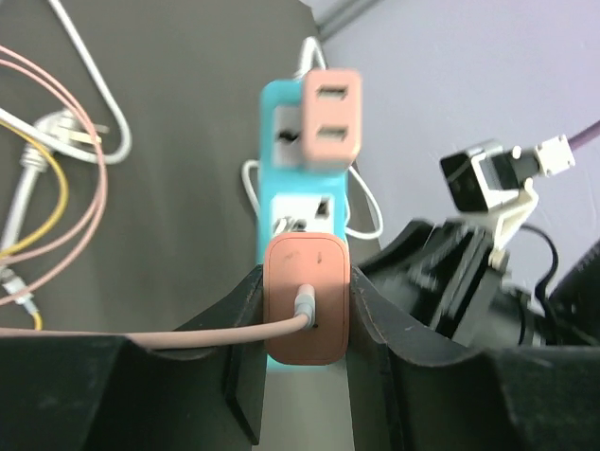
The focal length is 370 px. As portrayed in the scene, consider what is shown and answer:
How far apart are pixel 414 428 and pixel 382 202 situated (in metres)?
0.586

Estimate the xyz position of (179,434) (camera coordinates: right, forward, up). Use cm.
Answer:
(-1.9, 5.7, -3.2)

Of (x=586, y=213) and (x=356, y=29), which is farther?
(x=356, y=29)

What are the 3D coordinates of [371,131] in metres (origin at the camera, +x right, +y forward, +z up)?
(0.123, 0.635, 0.162)

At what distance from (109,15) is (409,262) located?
1.089 feet

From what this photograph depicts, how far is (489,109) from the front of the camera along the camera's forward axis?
0.518m

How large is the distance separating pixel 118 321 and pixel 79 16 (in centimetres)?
25.0

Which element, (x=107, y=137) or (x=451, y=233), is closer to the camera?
(x=451, y=233)

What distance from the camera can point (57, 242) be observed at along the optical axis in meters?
0.237

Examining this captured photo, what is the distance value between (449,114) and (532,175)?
381 millimetres

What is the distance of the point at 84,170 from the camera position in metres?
0.271

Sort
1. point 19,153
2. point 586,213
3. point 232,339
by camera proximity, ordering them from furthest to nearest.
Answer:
point 586,213, point 19,153, point 232,339

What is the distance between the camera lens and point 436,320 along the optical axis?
187 millimetres

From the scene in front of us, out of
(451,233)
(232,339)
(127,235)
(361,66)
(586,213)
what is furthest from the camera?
(361,66)

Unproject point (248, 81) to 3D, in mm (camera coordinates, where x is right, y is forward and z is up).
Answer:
(-62, 444, 173)

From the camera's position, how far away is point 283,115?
20.0 centimetres

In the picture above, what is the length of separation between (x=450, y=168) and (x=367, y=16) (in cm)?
50.7

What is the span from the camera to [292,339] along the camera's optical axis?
11.7 centimetres

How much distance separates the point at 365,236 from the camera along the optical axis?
1.694 feet

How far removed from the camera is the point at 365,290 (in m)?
0.113

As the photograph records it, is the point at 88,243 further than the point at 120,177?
No

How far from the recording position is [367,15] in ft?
2.071

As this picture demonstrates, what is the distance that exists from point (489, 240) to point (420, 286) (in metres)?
0.043
